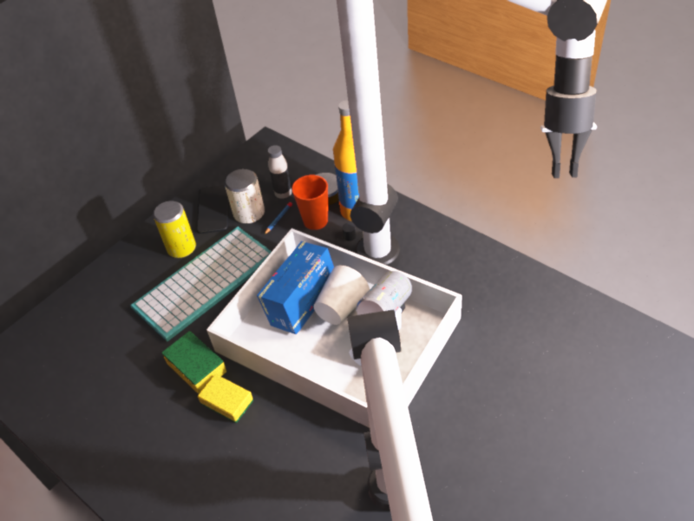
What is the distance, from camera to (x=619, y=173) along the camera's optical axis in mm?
2743

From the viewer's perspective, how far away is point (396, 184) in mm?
2803

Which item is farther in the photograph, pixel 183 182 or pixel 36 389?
pixel 183 182

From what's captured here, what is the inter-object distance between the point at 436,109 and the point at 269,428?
2.00m

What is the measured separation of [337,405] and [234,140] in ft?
3.15

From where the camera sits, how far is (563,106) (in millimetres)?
1157

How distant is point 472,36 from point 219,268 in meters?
1.91

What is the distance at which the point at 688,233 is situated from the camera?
2.53m

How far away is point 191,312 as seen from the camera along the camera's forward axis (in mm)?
1553

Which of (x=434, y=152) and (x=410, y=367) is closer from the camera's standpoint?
(x=410, y=367)

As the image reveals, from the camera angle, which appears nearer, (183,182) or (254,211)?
(254,211)

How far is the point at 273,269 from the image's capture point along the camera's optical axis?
5.205ft

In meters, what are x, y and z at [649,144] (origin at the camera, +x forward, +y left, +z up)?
(2.830, -1.149, 0.440)

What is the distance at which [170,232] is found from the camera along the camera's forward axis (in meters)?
1.61

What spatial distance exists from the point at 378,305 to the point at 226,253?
0.44 m

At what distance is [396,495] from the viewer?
33.65 inches

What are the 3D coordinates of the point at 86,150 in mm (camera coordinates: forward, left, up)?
(1681, 588, 248)
